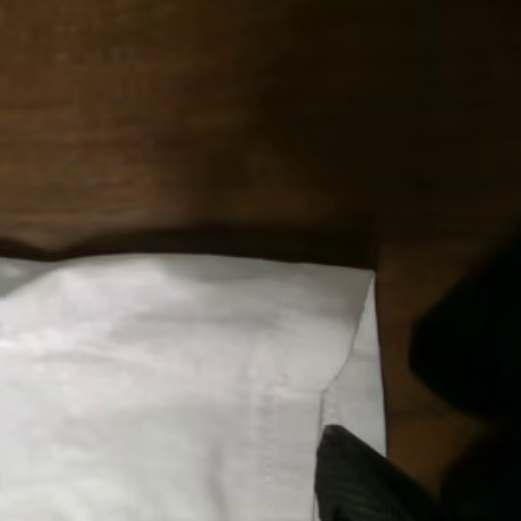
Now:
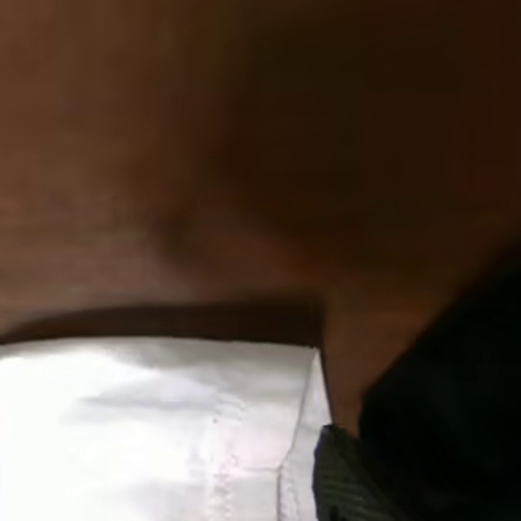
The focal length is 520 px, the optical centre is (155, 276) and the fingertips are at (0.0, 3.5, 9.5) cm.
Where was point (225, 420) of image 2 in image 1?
[281, 337]
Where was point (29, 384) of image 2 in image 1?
[84, 297]
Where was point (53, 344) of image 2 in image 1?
[110, 259]
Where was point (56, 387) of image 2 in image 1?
[111, 301]
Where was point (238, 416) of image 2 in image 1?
[289, 337]
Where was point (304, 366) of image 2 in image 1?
[360, 289]
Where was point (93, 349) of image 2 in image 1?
[150, 265]
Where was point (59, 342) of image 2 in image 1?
[116, 257]
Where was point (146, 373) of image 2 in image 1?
[201, 291]
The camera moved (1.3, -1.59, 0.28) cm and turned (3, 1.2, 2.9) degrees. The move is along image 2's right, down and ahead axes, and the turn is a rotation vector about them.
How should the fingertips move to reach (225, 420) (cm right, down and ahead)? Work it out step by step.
Same point in image 1: (281, 337)
Lens distortion: small
With the camera's turn undone = (281, 337) rotated by (-3, -1.2, -2.9) degrees = (274, 358)
Shift in y = 358 - 420 = -62 px
Pixels from centre = 358 - 276 = 82 px
Depth = (focal length * move down - pixels from centre * move ahead) / shift = (520 * (-1.59) - 82 * 0.28) / (-62) = (-826.8 - 22.96) / (-62) = -849.76 / (-62) = 13.7 cm
Right of the camera = (x - centre x) * depth / focal length = (225 - 155) * 13.7 / 520 = 1.8 cm
Down from the camera = (y - centre y) * depth / focal length = (420 - 276) * 13.7 / 520 = 3.8 cm
Offset = (right, down, depth) - fingertips = (1.8, 3.8, 13.7) - (0.0, 3.5, 9.5) = (1.8, 0.3, 4.2) cm
Between the fingers? no
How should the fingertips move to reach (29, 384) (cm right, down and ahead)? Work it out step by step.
Same point in image 1: (84, 297)
Lens distortion: small
With the camera's turn undone = (84, 297) rotated by (-3, -1.2, -2.9) degrees = (74, 328)
Shift in y = 328 - 384 = -56 px
Pixels from centre = 328 - 276 = 52 px
Depth = (focal length * move down - pixels from centre * move ahead) / shift = (520 * (-1.59) - 52 * 0.28) / (-56) = (-826.8 - 14.56) / (-56) = -841.36 / (-56) = 15.0 cm
Right of the camera = (x - centre x) * depth / focal length = (29 - 155) * 15.0 / 520 = -3.6 cm
Down from the camera = (y - centre y) * depth / focal length = (384 - 276) * 15.0 / 520 = 3.1 cm
Offset = (right, down, depth) - fingertips = (-3.6, 3.1, 15.0) - (0.0, 3.5, 9.5) = (-3.6, -0.4, 5.5) cm
Between the fingers? no
